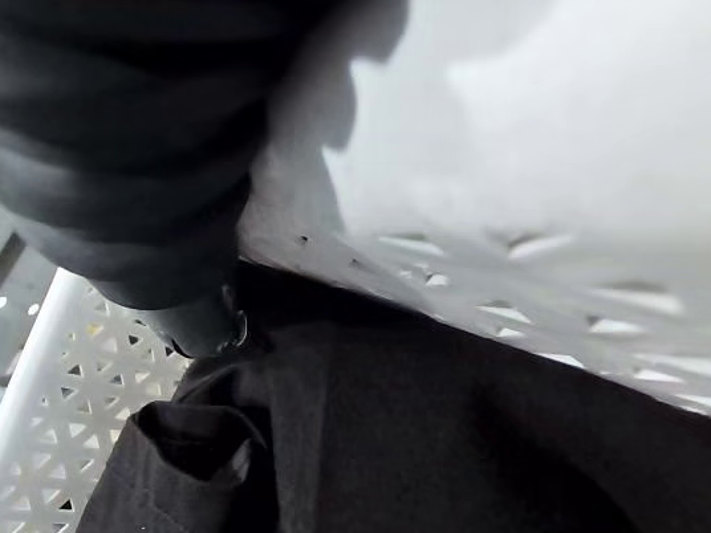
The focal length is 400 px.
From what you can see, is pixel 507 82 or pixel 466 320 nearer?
pixel 507 82

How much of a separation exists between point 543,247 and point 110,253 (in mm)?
65

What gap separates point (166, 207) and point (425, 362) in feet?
0.219

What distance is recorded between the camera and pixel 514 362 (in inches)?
3.70

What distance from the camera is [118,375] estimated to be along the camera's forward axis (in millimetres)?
141

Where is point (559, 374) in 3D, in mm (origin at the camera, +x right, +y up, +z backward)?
(46, -25, -91)

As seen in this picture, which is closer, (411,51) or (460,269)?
(411,51)

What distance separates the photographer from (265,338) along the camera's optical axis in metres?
0.104

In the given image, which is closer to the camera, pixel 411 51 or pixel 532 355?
pixel 411 51

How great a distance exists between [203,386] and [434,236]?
7.6 cm

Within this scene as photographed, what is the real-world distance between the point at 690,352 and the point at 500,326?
0.030 m

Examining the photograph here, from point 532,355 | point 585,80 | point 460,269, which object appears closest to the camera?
point 585,80

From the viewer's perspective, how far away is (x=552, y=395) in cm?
8.9

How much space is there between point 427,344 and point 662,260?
0.058 m

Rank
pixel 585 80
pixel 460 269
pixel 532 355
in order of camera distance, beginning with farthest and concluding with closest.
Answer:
pixel 532 355, pixel 460 269, pixel 585 80

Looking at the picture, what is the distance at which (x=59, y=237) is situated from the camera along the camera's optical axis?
0.060 m

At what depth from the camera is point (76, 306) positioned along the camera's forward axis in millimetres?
131

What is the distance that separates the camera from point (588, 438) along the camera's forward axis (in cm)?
8.4

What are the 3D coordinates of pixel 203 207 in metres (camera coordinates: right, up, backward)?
(-0.025, 0.010, -0.066)

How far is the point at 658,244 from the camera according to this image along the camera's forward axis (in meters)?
0.046

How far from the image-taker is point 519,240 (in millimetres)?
55

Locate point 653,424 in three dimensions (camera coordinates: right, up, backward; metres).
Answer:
(0.061, -0.032, -0.081)
